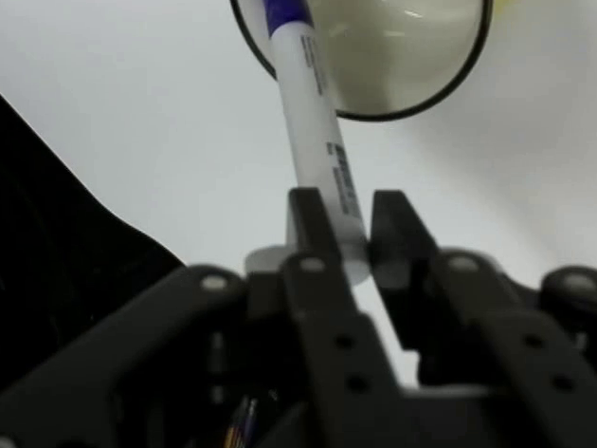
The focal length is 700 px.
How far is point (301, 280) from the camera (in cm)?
12.3
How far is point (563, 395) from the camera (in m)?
0.087
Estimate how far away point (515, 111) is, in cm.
31.4
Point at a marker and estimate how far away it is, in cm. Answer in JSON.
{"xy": [317, 147], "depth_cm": 18.5}
